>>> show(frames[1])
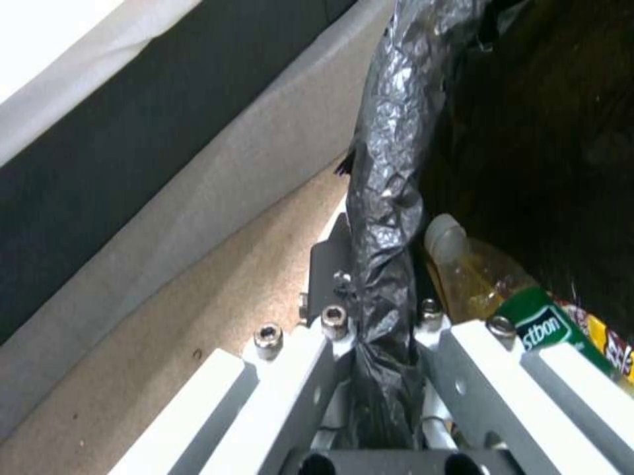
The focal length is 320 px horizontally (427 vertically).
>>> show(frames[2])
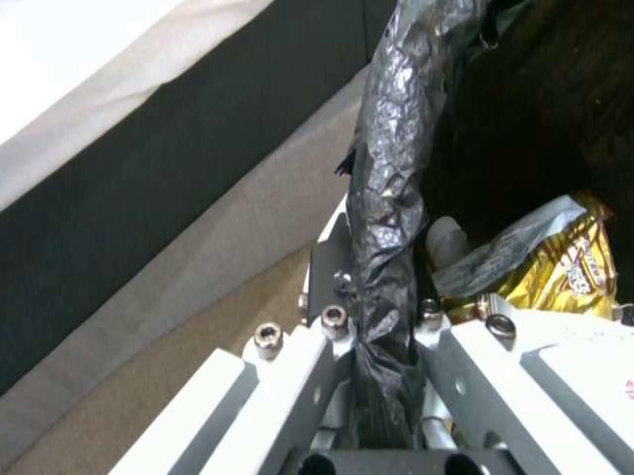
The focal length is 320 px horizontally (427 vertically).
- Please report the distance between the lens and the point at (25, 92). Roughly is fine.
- 7 in.
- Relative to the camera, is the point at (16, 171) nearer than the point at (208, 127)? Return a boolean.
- True
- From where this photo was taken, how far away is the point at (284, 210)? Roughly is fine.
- 19 in.
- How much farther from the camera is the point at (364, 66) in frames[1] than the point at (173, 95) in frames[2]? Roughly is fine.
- 10 in.
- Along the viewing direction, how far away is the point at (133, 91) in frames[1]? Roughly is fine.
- 14 in.
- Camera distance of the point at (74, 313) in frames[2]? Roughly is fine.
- 13 in.
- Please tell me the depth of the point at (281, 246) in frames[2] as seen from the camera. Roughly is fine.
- 20 in.
